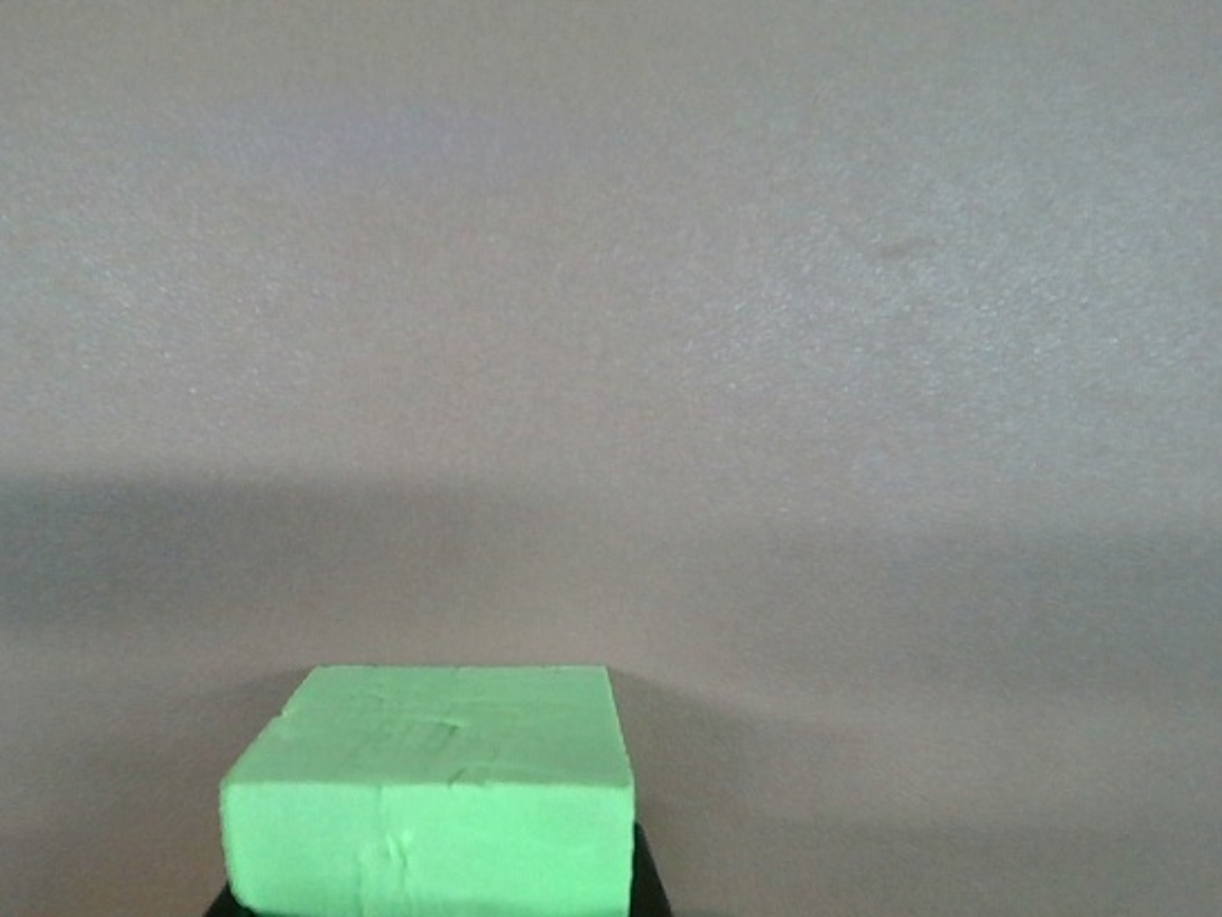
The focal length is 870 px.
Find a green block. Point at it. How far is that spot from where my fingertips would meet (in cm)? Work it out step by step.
Where the fingertips would meet: pixel (452, 857), depth ≈ 16.4 cm
Green block: pixel (427, 823), depth ≈ 11.5 cm
Ahead = object depth - fingertip depth = 11.5 - 16.4 = -4.9 cm
Right of the fingertips ≈ 0.0 cm
Down from the fingertips ≈ -2.2 cm
Distance = √(ahead² + right² + down²) = √((-4.9)² + 0.0² + (-2.2)²) = 5.4 cm
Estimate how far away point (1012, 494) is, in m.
0.165
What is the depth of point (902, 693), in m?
0.171
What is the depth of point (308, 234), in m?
0.167
